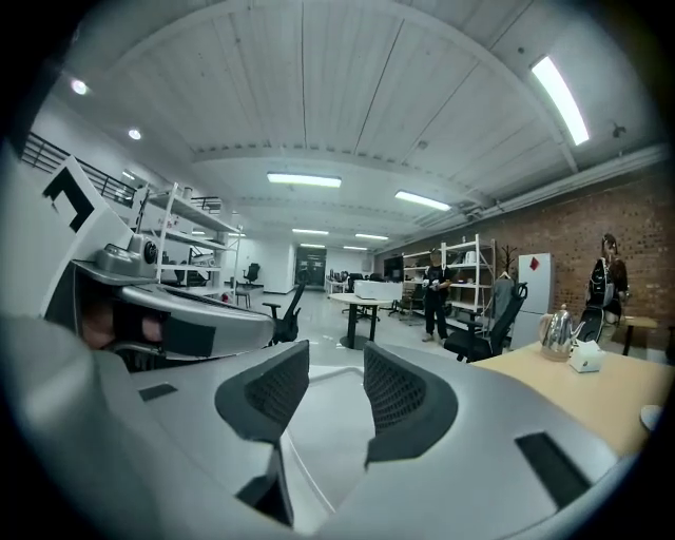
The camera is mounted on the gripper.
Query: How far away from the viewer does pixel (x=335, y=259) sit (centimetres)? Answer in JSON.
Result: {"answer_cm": 594.2}
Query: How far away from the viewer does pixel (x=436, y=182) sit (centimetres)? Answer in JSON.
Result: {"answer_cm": 228.1}
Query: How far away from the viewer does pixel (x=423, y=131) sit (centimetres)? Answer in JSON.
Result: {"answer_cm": 147.1}
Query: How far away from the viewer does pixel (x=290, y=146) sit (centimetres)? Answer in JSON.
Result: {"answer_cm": 195.7}
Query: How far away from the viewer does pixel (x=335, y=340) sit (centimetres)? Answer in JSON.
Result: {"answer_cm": 245.6}
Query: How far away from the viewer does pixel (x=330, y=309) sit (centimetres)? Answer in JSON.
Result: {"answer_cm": 458.6}
